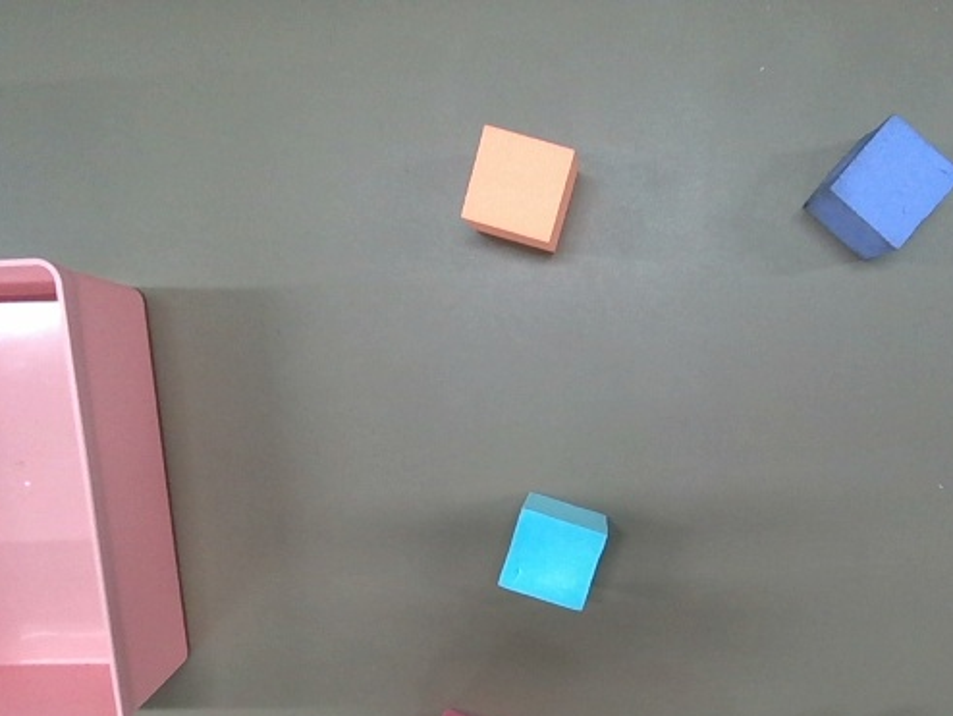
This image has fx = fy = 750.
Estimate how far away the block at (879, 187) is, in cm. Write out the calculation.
Physical size ≈ 6.2 cm
Edges: (846, 157), (919, 223)
Size in the image = √((919 - 846)² + (223 - 157)²) = 98 px
Depth = focal length · physical size / size in the image = 750 · 6.2 / 98 = 47.4 cm
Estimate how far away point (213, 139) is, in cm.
54.3
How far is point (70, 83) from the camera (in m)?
0.544
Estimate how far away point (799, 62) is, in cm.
51.4
